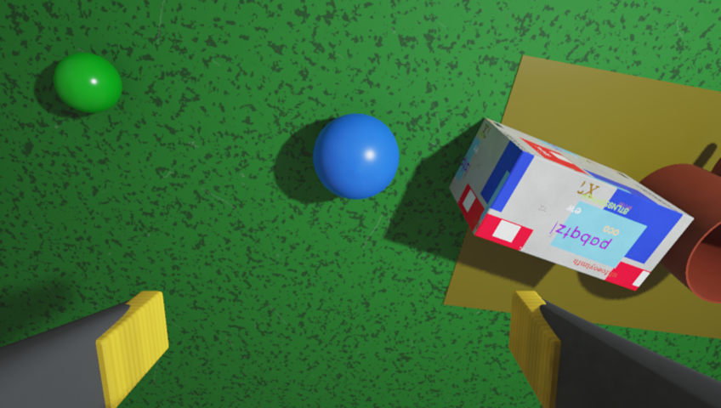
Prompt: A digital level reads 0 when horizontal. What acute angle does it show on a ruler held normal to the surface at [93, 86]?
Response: approximately 53°

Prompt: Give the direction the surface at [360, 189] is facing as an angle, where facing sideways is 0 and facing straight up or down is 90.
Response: approximately 62°

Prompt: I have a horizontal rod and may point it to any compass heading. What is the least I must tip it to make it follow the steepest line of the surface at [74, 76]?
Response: approximately 23°

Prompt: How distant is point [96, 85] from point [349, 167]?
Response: approximately 0.188 m

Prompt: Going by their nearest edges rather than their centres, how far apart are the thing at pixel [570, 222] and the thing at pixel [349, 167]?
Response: approximately 0.059 m

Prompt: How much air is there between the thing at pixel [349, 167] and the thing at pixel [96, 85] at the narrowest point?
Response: approximately 0.150 m

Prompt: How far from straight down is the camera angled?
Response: approximately 26°

